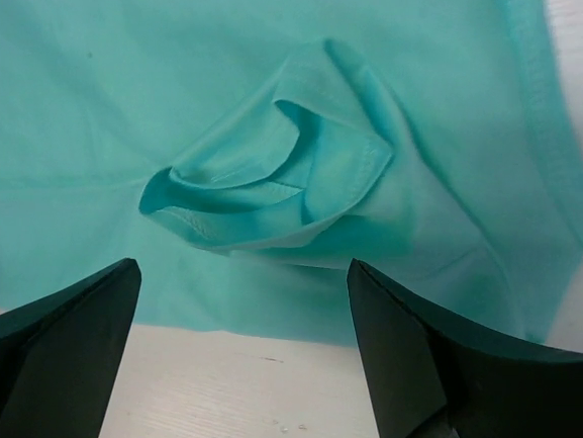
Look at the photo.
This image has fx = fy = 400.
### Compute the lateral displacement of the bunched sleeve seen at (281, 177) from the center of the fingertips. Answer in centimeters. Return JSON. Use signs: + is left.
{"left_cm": -1.7}

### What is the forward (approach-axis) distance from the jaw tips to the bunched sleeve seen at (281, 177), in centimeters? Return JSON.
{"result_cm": 6.9}

